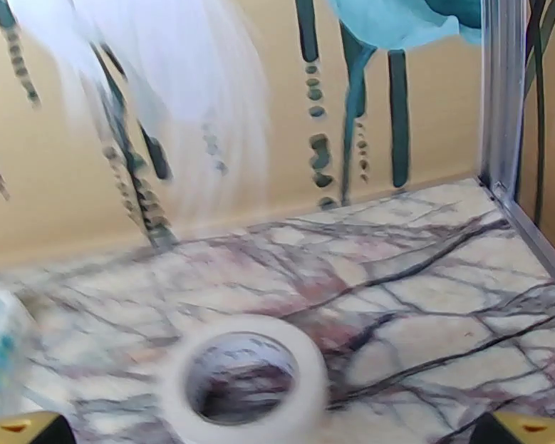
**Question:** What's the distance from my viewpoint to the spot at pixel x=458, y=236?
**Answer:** 44.4 centimetres.

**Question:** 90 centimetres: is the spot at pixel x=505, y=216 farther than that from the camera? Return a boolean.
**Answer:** False

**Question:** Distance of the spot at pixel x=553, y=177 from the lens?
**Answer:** 43.4 centimetres.

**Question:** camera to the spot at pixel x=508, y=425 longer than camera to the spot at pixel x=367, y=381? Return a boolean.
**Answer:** False

